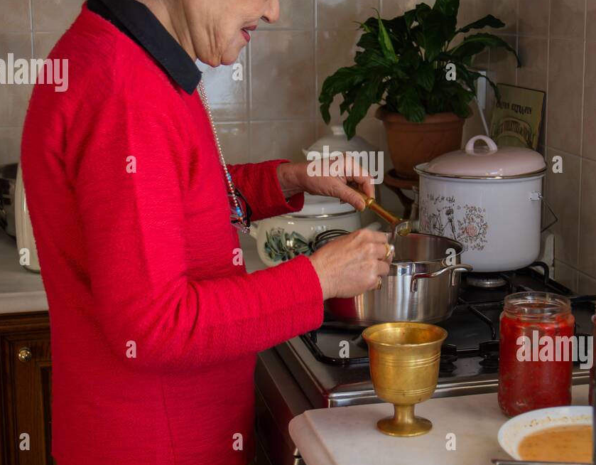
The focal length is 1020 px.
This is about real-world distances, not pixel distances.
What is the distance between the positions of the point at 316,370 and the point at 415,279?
21 cm

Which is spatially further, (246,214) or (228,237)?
(246,214)

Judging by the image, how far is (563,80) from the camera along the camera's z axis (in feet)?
6.57

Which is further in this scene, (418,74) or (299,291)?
(418,74)

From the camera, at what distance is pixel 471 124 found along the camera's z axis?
2.51 metres

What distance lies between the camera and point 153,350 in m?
1.16

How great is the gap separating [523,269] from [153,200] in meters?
1.07

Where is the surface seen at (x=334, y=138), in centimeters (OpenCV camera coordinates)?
(8, -21, 230)

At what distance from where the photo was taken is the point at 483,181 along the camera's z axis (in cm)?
187

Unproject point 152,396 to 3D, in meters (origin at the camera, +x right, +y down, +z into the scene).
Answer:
(-0.19, 0.21, 1.34)

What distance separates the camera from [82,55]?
1.20 m

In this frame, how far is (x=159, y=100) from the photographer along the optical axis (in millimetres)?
1196

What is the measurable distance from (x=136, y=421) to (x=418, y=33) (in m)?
1.16

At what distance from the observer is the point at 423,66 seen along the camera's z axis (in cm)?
212

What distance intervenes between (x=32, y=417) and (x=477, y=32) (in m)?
1.31

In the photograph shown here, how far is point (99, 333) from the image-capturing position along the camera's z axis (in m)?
1.31

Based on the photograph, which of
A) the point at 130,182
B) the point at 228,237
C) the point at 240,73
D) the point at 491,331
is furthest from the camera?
the point at 240,73

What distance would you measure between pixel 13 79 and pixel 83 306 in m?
1.31

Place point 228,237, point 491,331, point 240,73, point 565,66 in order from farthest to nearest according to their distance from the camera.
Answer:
point 240,73 → point 565,66 → point 491,331 → point 228,237

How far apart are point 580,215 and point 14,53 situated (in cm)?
136

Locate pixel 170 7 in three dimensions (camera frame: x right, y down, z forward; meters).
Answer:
(-0.16, -0.28, 1.29)

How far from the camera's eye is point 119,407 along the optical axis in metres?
1.34

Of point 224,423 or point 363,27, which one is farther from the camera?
point 363,27
